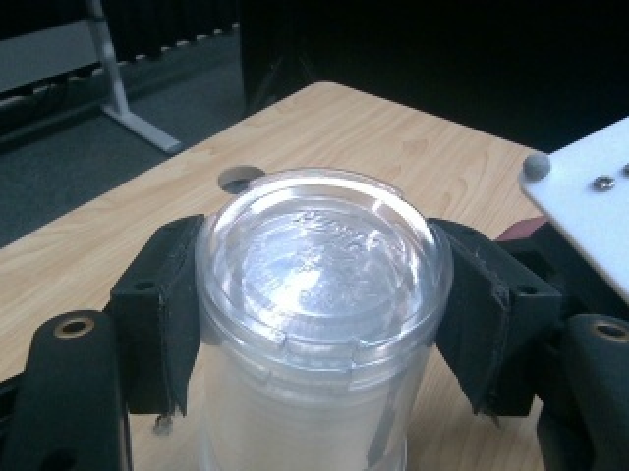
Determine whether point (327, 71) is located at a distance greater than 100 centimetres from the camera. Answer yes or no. yes
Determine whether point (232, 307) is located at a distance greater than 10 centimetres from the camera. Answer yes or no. no
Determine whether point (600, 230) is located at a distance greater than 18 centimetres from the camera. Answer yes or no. no
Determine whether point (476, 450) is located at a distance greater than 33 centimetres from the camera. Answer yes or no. no
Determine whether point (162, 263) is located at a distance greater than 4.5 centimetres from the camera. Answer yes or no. yes
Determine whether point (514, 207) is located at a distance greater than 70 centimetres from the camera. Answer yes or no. no
